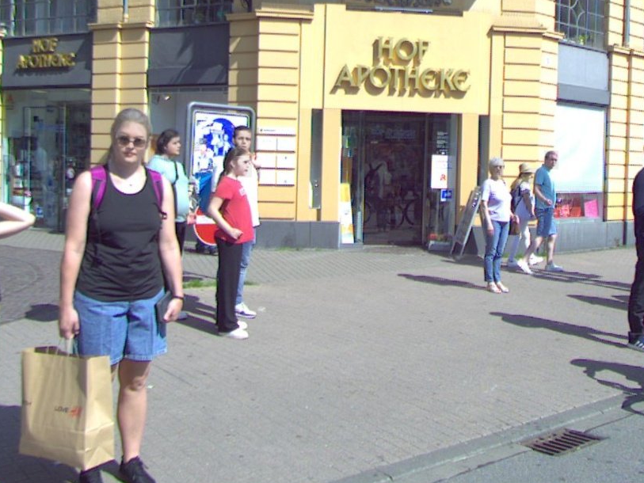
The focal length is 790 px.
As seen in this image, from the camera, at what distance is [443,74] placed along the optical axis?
1312 centimetres

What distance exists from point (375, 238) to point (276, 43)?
4.18 meters

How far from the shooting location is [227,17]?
43.4 feet

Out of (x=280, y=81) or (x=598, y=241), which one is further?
(x=598, y=241)

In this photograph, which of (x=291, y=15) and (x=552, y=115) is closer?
(x=291, y=15)

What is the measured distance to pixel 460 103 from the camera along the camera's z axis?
13254 mm

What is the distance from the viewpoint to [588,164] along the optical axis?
48.9 ft

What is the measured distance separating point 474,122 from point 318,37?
300cm

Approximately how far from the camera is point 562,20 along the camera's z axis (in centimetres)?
1420

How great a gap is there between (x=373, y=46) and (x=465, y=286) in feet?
16.2

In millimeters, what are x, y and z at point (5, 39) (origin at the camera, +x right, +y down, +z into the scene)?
(-6387, -3934, 15923)

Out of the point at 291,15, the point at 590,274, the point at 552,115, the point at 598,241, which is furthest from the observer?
the point at 598,241

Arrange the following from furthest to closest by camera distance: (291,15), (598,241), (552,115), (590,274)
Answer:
(598,241)
(552,115)
(291,15)
(590,274)

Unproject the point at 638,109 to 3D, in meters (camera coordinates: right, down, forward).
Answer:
(6.42, -2.57, 15.55)

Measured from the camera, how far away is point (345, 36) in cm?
1300

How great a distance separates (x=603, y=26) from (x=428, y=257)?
20.8 ft

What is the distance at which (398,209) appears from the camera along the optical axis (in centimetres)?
1679

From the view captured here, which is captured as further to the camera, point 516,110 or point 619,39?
point 619,39

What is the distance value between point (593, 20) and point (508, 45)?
3.25 meters

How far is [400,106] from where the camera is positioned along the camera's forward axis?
13201 millimetres

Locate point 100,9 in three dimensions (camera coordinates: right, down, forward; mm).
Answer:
(-4149, -4197, 14671)

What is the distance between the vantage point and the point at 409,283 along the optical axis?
10114mm

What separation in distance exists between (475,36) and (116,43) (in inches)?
258
